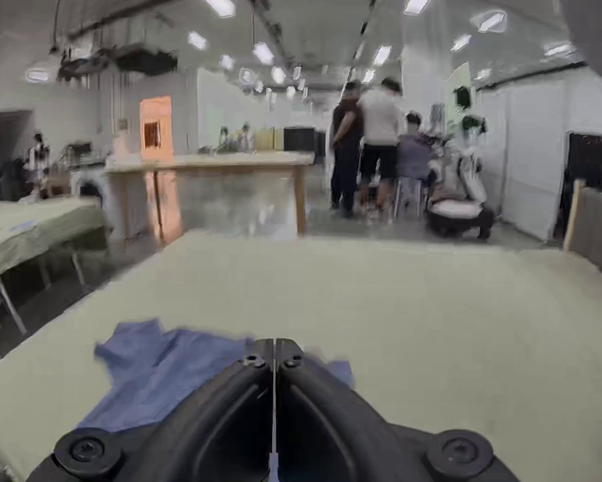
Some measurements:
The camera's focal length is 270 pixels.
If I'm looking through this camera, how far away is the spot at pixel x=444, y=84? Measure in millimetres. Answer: About 4681 mm.
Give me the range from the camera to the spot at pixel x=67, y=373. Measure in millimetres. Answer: About 369 mm.
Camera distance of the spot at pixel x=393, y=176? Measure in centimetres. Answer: About 294.9 cm.
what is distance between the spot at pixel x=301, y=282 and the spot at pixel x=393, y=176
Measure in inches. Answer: About 100.9 in.
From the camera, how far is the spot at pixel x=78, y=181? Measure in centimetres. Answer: About 198.0 cm.
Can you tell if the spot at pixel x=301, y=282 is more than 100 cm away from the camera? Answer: Nope.
